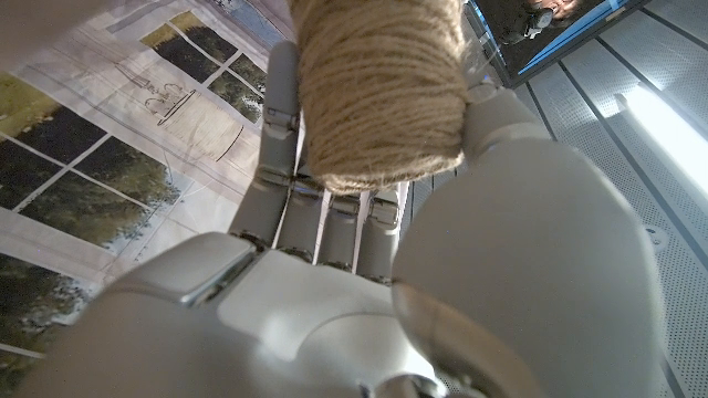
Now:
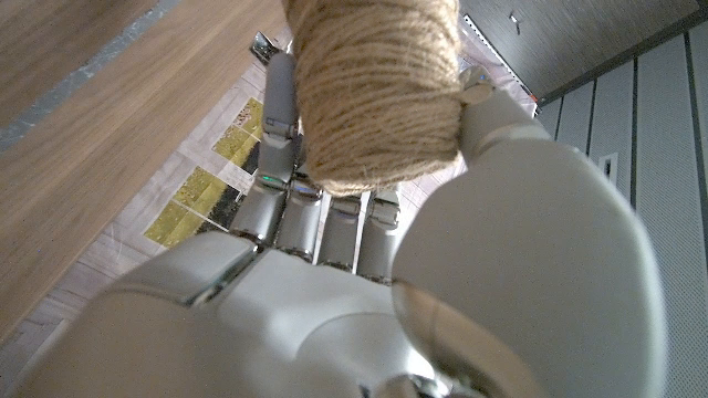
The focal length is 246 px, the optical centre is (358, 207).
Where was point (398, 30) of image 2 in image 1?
moved
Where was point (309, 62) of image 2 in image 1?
moved
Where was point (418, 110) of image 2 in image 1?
moved
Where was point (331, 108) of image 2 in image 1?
moved
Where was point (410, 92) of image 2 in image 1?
moved
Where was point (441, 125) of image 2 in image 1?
moved
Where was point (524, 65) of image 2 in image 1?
hidden
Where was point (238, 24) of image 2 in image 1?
out of view
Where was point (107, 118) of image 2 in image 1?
out of view
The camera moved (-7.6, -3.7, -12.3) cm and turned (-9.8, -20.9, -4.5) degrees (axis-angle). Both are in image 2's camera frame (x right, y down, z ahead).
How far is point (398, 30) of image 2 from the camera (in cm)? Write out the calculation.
Same point in image 1: it moved, so can't triangulate
Estimated depth ≈ 7.6 cm
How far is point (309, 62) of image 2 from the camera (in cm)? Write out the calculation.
Same point in image 1: it moved, so can't triangulate
Estimated depth ≈ 8.4 cm
